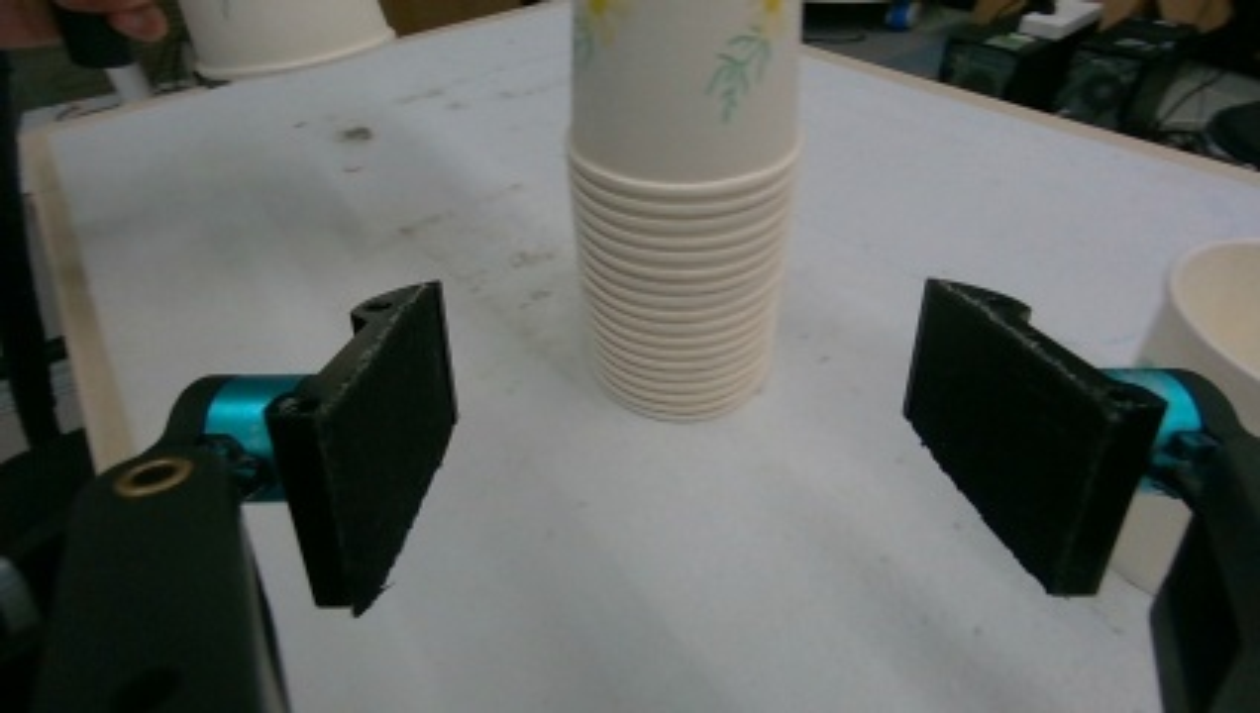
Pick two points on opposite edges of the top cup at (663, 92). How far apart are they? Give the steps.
Real span: about 5.9 cm
Edges: (575, 92), (794, 92)
Apparent span = 794 - 575 = 219 px
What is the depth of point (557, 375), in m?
0.26
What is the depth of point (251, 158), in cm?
41.6
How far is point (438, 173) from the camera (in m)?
0.39
